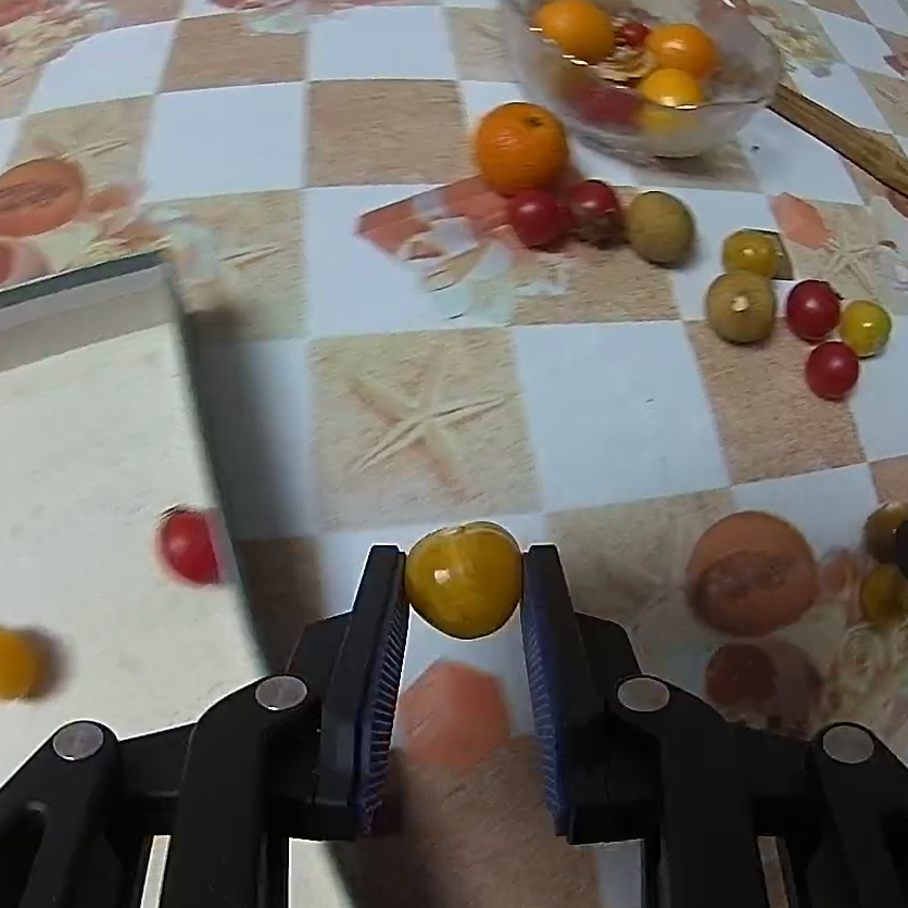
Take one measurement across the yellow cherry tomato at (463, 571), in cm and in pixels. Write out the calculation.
Real size ≈ 2.1 cm
Edge pixels: (463, 522), (463, 640)
Size in pixels = 640 - 522 = 118 px
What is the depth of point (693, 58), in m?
0.260
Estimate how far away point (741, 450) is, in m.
0.215
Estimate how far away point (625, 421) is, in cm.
21.3
